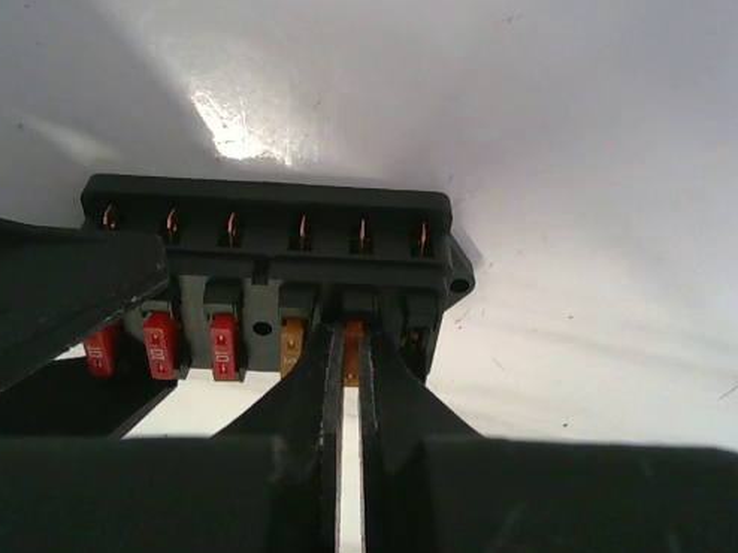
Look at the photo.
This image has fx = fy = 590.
Quick one: point x=454, y=328 nearer the lens than point x=117, y=145?
(a) Yes
(b) No
b
How far does point x=454, y=328 sit from the fuse box at pixel x=266, y=239?
(a) 38 millimetres
(b) 70 millimetres
b
how about the fuse box at pixel x=266, y=239, is it farther than 300 millimetres from the camera
(a) No
(b) Yes
a
How far into the scene is point x=613, y=126, counting from the camera?
(a) 29 millimetres
(b) 281 millimetres
(c) 132 millimetres
(d) 62 millimetres
c
